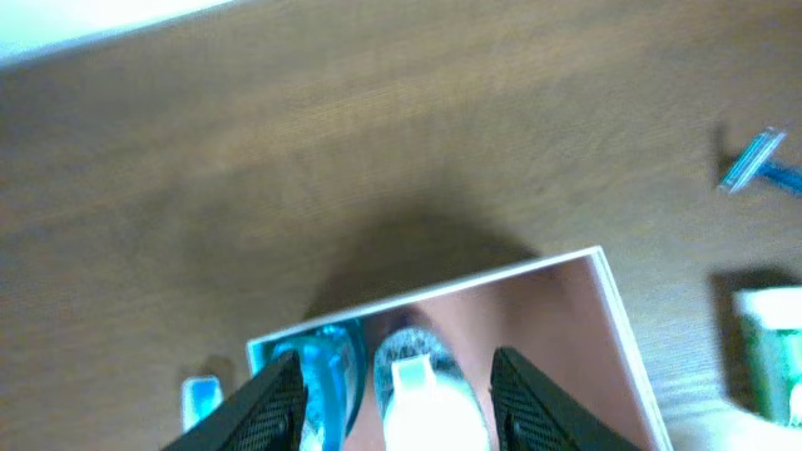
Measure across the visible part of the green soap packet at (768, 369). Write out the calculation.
Actual size ≈ 8.5 cm
Edge pixels: (768, 290), (768, 419)
Size in pixels = 419 - 290 = 129 px
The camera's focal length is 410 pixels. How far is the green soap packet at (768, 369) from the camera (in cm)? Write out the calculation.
Depth = focal length × actual size / size in pixels = 410 × 8.5 / 129 = 27.0 cm
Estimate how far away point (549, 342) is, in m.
0.29
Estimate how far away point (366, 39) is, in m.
0.33
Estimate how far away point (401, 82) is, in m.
0.33
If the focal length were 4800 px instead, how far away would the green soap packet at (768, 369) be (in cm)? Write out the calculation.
Depth = focal length × actual size / size in pixels = 4800 × 8.5 / 129 = 316.3 cm
